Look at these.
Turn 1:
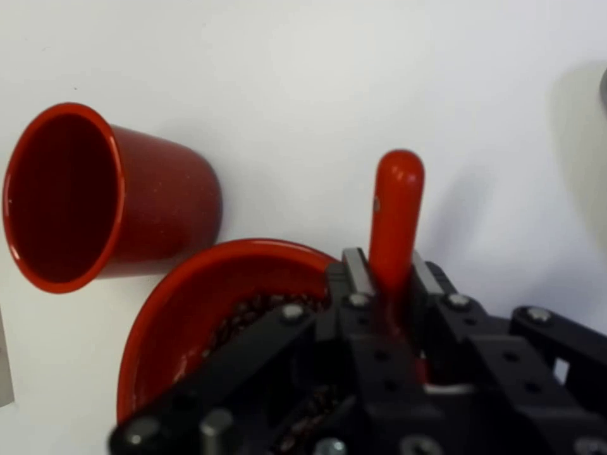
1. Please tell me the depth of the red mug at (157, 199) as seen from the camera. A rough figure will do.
9in
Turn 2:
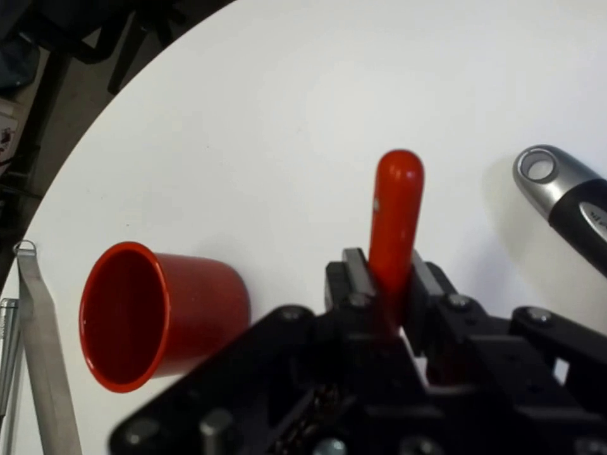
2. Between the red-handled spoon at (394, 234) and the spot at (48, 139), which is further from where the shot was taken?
the spot at (48, 139)
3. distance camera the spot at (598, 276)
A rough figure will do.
9in
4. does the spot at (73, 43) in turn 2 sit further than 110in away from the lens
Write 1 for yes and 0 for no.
0
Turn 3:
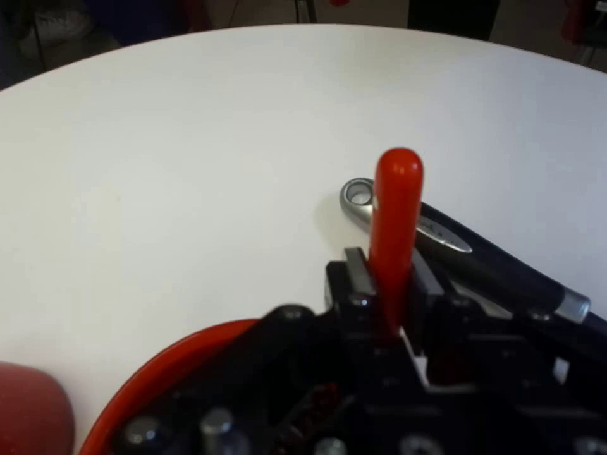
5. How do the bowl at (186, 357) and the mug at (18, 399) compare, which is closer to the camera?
the bowl
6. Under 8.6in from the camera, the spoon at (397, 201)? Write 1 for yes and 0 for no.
1
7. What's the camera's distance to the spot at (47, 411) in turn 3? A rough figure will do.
9in
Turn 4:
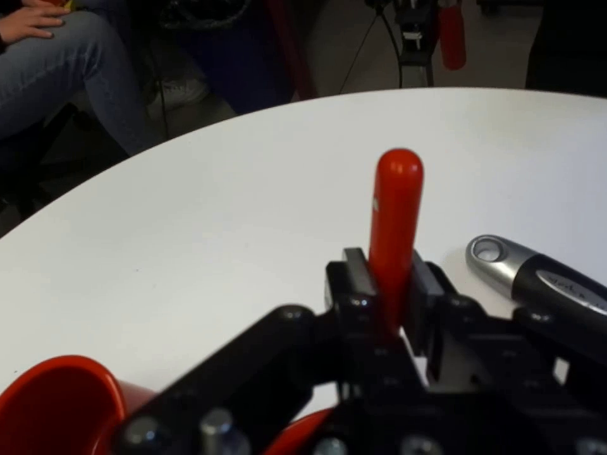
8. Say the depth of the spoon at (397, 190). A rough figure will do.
5in
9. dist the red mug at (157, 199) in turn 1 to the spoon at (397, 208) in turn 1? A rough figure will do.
5in
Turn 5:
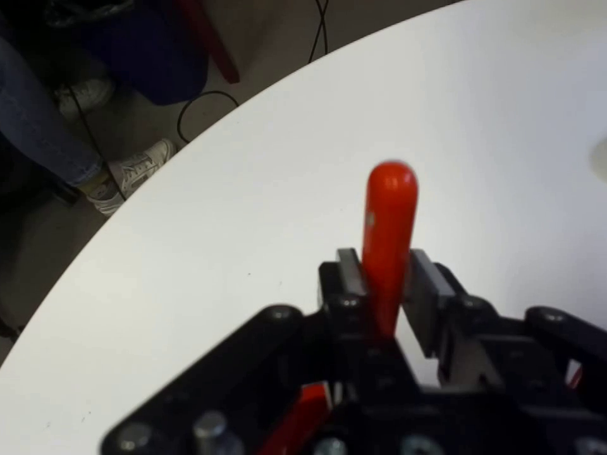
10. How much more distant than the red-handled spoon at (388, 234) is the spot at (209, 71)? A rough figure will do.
49in
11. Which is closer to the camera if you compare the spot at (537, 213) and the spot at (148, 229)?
the spot at (537, 213)
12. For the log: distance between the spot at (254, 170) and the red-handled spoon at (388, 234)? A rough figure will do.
8in
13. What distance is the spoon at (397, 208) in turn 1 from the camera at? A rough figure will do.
5in
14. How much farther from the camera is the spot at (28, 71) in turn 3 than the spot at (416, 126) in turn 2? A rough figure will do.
31in
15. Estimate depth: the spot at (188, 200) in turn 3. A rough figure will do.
12in
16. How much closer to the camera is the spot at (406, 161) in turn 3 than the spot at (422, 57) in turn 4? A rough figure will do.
9in
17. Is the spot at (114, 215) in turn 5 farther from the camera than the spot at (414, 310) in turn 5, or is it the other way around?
the spot at (114, 215) in turn 5
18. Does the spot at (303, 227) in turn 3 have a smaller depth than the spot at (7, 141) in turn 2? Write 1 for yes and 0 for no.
1
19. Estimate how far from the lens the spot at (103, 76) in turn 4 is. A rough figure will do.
42in
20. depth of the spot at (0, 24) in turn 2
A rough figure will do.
42in
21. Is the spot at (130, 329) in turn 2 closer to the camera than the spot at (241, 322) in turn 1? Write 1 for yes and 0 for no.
0
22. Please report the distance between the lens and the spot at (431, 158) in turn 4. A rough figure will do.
13in
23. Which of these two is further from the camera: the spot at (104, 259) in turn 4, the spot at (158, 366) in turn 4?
the spot at (104, 259) in turn 4
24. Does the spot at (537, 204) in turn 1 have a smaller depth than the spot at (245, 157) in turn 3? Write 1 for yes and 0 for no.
1
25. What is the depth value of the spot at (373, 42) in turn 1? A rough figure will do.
9in
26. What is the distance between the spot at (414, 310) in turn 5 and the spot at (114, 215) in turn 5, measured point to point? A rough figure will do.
11in
